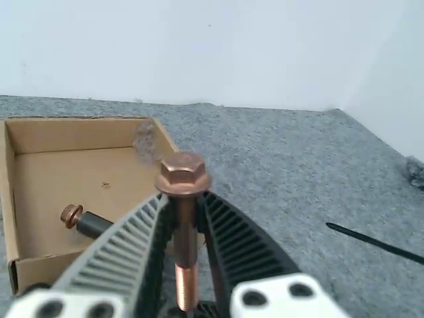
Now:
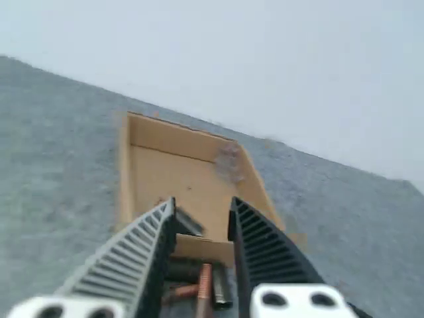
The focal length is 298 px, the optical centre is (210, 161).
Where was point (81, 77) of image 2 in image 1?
out of view
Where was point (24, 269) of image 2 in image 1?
out of view
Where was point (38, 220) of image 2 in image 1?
out of view
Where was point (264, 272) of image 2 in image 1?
on the gripper
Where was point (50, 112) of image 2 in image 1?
out of view
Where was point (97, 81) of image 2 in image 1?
out of view
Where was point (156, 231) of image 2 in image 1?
on the gripper
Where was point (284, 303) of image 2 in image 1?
on the gripper
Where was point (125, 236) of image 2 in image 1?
on the gripper
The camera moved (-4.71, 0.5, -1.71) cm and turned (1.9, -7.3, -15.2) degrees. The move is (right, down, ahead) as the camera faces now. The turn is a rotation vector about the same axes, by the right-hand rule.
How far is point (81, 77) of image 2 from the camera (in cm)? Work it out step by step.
Match in image 1: out of view, so can't triangulate
Depth by eye ~ 46.3 cm
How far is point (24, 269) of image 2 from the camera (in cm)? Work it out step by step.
Match in image 1: out of view, so can't triangulate
Depth by eye ~ 20.2 cm
